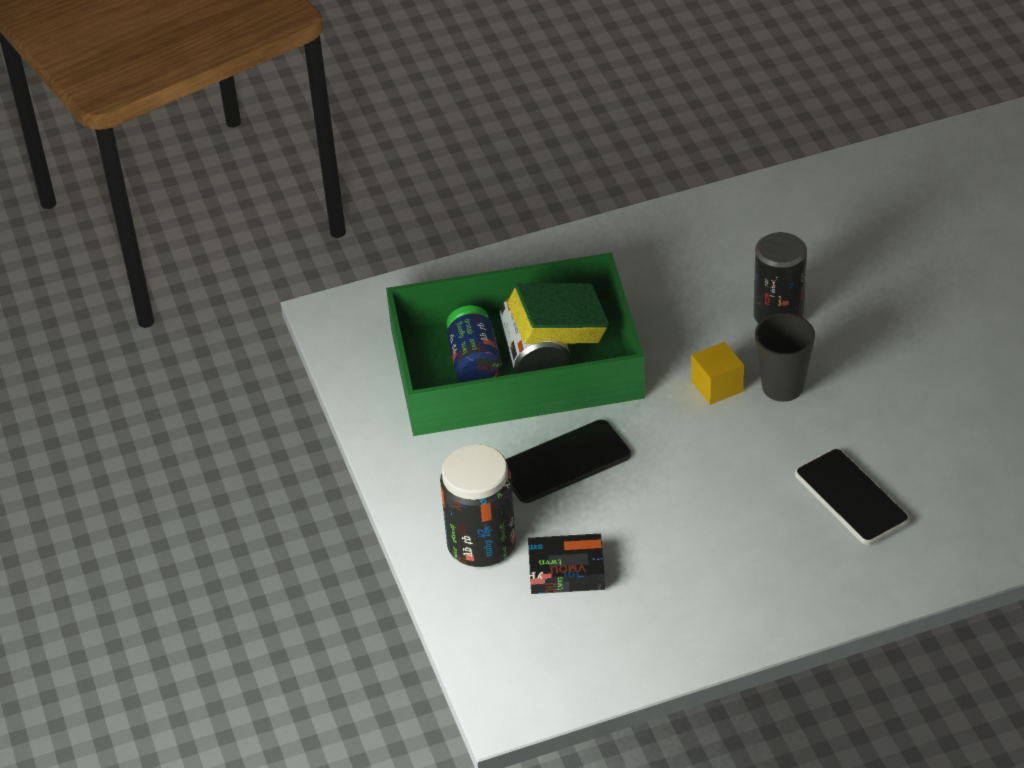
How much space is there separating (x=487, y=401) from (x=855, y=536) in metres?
0.491

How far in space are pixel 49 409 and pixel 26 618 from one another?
443 mm

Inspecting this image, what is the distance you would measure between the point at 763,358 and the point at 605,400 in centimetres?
21.0

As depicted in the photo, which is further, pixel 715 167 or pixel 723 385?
pixel 715 167

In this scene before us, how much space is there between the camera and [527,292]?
307.0cm

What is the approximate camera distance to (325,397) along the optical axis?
3124 mm

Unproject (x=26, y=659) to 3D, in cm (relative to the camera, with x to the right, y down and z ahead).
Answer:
(-72.4, 41.1, 361.6)

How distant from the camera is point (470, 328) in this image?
3109mm

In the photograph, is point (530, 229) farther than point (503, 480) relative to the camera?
Yes

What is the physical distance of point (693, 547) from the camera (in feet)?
9.561

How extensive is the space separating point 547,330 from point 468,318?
0.125 m

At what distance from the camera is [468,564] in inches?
114.25

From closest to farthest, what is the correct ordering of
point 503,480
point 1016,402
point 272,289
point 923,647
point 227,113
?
1. point 503,480
2. point 1016,402
3. point 923,647
4. point 272,289
5. point 227,113

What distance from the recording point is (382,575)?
369.6 cm

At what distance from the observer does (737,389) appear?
308.5 cm

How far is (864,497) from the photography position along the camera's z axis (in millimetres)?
2946

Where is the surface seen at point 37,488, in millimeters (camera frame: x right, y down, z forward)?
(-756, 166, 3860)
